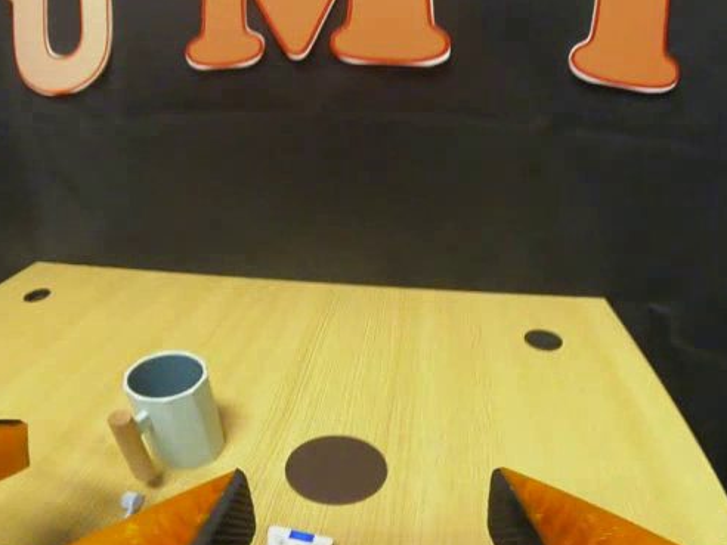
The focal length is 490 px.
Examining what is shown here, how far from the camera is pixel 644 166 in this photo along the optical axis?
1.780 ft

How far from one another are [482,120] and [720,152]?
347mm

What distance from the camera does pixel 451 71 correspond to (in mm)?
533

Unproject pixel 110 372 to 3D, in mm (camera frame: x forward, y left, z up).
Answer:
(493, 299, -133)

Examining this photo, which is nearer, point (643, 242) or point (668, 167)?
point (668, 167)

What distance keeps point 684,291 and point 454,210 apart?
0.40m

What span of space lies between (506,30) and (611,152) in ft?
0.73

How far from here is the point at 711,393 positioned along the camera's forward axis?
60.2cm

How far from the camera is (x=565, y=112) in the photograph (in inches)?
20.93

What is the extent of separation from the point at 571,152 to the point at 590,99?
0.278 feet

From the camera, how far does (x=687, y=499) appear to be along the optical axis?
29.4 centimetres

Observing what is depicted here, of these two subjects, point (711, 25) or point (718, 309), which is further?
point (718, 309)

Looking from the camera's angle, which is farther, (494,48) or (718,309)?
(718,309)

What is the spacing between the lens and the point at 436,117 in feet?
1.86

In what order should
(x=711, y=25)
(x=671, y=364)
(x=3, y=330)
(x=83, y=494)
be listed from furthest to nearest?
(x=671, y=364) → (x=3, y=330) → (x=711, y=25) → (x=83, y=494)

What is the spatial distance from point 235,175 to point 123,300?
28.5 centimetres

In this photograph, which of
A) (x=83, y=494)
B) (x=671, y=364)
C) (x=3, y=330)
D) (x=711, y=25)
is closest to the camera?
(x=83, y=494)

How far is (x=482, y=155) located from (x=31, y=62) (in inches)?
30.06

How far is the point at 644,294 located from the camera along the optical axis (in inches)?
25.30

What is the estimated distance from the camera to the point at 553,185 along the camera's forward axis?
58.7cm

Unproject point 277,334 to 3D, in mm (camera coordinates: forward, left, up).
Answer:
(594, 110, -90)

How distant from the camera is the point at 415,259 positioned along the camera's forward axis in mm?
682

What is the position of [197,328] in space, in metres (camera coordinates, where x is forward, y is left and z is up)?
(0.605, 0.223, -0.085)
